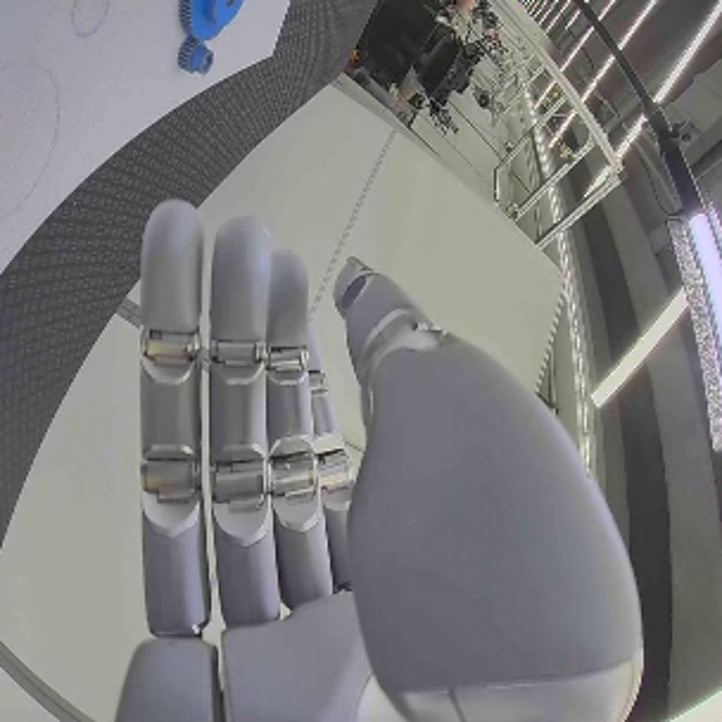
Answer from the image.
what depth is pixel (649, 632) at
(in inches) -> 42
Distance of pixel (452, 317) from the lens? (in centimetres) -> 107
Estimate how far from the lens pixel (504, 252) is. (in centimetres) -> 112
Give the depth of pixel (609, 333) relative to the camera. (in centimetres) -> 195
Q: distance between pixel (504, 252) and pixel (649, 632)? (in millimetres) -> 1895
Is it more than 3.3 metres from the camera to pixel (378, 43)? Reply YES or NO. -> NO.
